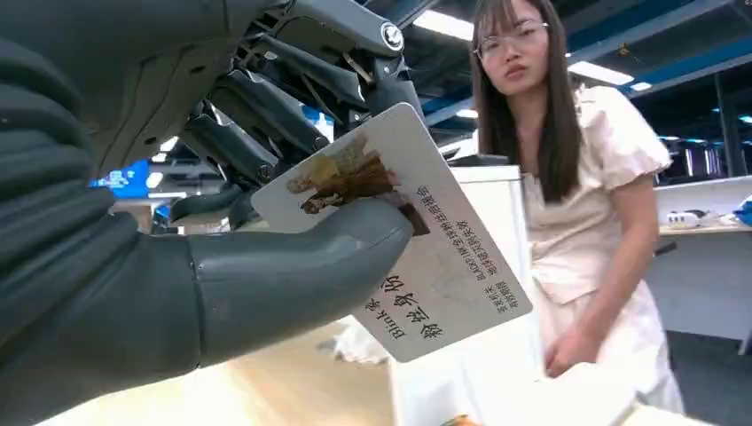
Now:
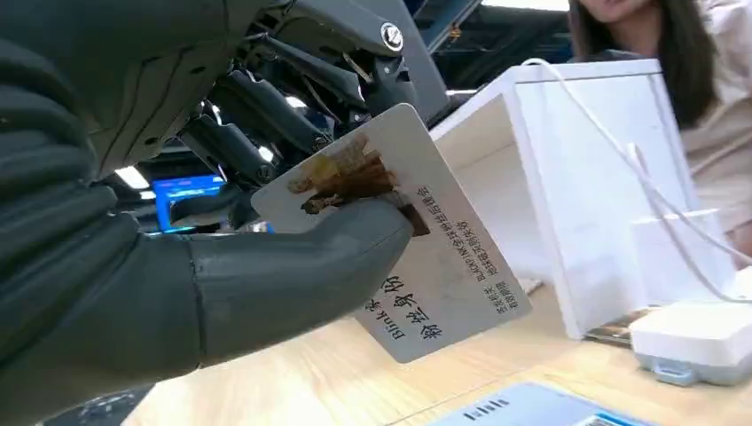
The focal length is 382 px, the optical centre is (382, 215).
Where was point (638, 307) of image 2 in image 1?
[467, 404]
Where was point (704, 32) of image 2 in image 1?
[575, 122]
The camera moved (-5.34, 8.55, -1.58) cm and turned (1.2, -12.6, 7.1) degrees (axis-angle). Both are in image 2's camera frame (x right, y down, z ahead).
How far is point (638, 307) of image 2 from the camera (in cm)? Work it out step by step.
In image 1: (467, 404)
Lens distortion: small
Without the rotation = (467, 404) rotated by (-1.2, 12.6, -7.1) degrees = (589, 412)
Disparity in y = 412 − 307 = 105 px
Pixels from centre = 412 − 215 = 197 px
Depth = (focal length × move down − pixels from centre × move ahead) ÷ disparity = (382 × 8.55 − 197 × (-1.58)) ÷ 105 = (3266.1 − (-311.26)) ÷ 105 = 3577.36 ÷ 105 = 34.1 cm
